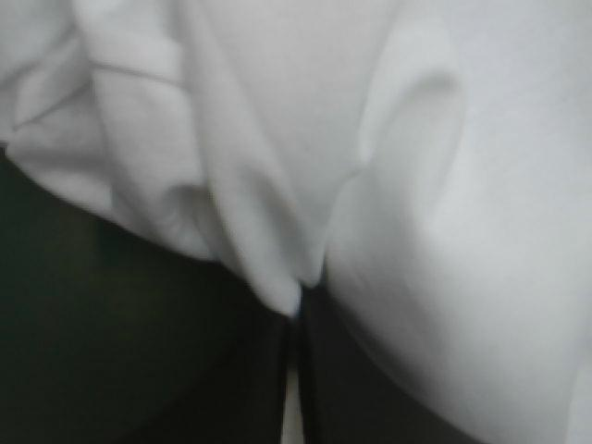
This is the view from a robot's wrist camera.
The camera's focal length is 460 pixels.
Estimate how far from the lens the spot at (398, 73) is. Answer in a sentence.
Looking through the camera, the spot at (398, 73) is about 97 mm away.
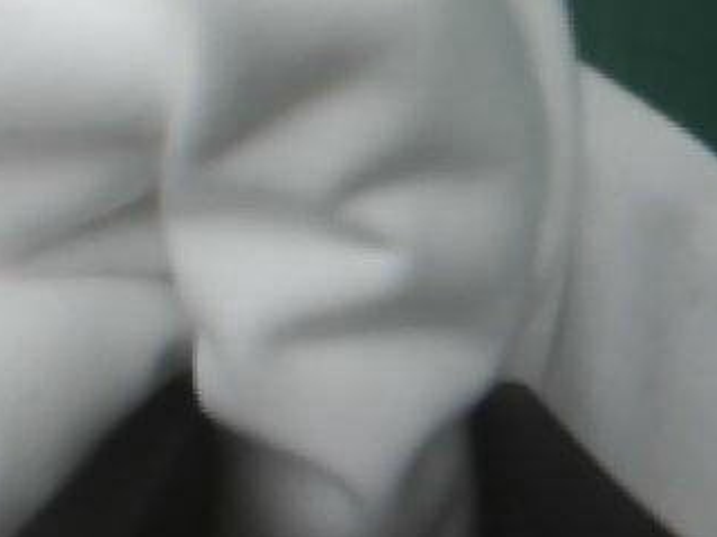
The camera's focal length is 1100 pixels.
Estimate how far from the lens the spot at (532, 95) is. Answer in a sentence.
Looking through the camera, the spot at (532, 95) is about 116 mm away.
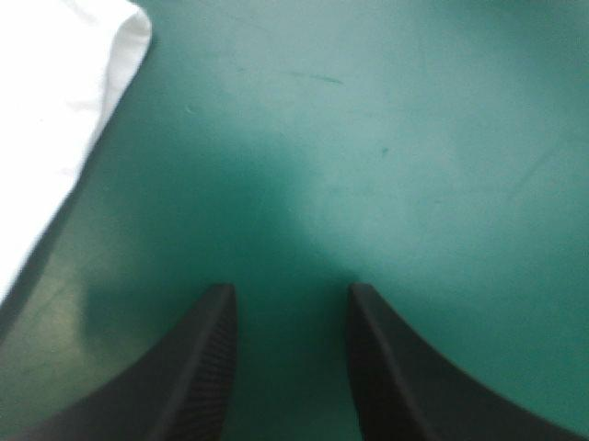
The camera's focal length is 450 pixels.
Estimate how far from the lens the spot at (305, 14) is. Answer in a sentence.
Looking through the camera, the spot at (305, 14) is about 116 mm away.
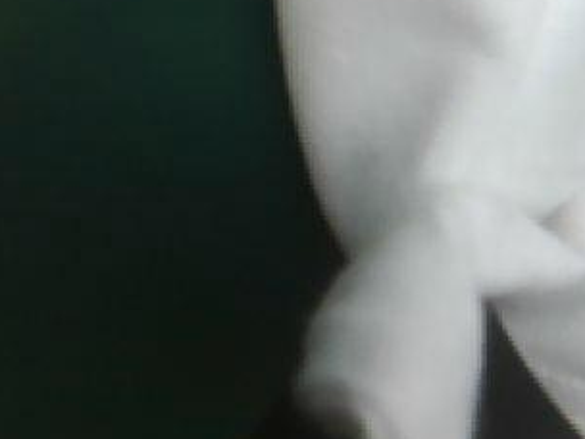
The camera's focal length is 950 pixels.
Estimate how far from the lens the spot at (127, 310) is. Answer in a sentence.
Looking through the camera, the spot at (127, 310) is about 125 mm away.
